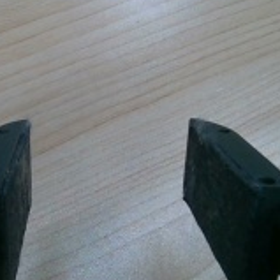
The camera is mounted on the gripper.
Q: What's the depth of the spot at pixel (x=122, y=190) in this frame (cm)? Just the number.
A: 14.6
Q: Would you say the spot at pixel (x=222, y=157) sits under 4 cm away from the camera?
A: no
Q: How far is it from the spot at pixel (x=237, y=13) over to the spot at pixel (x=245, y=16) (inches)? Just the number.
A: 0.2
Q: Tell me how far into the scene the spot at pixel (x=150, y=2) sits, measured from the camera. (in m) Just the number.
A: 0.206
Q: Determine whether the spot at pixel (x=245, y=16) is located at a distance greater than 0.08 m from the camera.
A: yes
